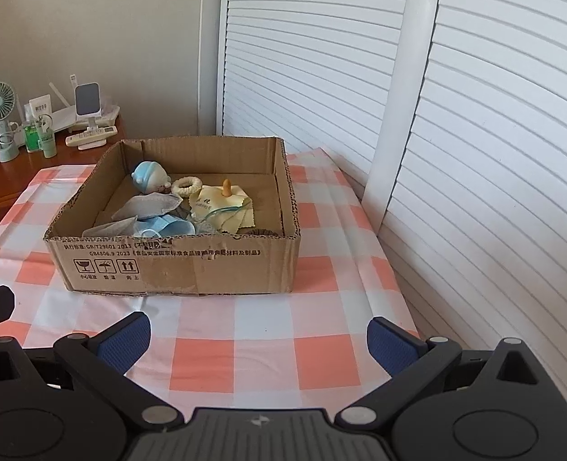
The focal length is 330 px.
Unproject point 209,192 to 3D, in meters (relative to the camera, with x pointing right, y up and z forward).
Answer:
(-0.097, 0.051, 0.437)

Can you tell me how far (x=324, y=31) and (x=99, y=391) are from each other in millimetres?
640

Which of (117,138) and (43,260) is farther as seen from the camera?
(117,138)

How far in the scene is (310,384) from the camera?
0.891 ft

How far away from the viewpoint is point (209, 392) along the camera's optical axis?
10.15 inches

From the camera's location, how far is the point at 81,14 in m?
0.696

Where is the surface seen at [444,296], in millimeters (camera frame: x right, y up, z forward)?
(220, -88, 418)

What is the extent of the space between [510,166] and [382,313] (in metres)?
0.211

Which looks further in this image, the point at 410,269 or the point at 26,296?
the point at 410,269

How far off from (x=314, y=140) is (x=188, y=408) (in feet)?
1.817

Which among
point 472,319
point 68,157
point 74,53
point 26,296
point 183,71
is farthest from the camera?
point 183,71

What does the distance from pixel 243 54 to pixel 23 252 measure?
749 millimetres

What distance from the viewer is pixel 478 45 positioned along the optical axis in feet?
0.921

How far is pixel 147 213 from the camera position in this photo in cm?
36.8

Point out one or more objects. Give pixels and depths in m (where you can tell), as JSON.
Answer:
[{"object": "blue plush toy", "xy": [149, 175], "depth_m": 0.423}, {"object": "dark scrunchie", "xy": [258, 231]}, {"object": "yellow cloth", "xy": [222, 205], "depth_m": 0.422}, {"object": "open cardboard box", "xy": [181, 264], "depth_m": 0.304}]

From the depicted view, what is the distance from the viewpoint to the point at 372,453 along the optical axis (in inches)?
1.82

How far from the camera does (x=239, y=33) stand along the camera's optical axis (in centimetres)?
82.9

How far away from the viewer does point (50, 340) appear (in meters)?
0.266
